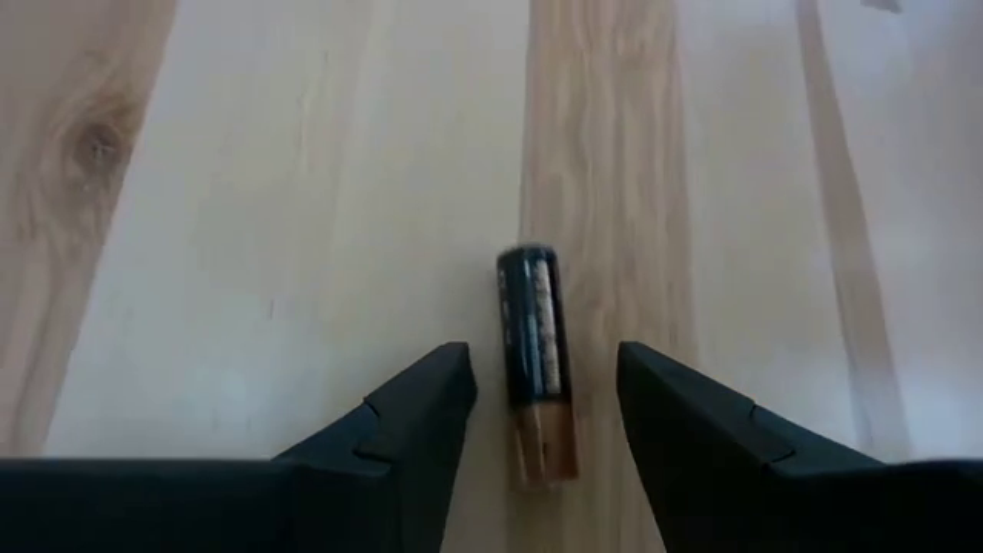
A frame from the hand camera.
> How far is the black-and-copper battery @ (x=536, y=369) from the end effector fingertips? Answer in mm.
Something like 11 mm.
